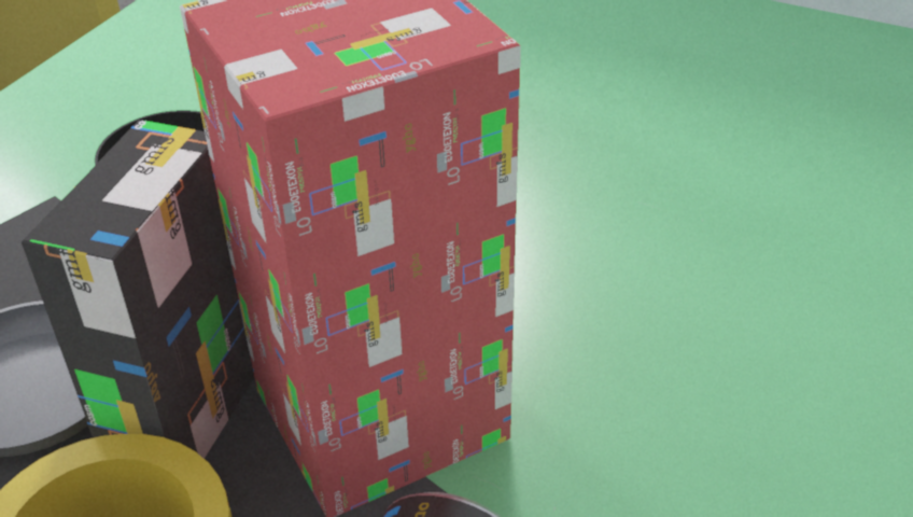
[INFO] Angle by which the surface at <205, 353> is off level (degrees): 90°
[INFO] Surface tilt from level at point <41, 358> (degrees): 0°
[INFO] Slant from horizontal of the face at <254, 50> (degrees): 0°
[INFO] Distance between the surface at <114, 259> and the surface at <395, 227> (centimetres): 10.9 centimeters
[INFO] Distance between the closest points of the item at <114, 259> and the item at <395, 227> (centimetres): 0.5 centimeters
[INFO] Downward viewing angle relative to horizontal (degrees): 41°
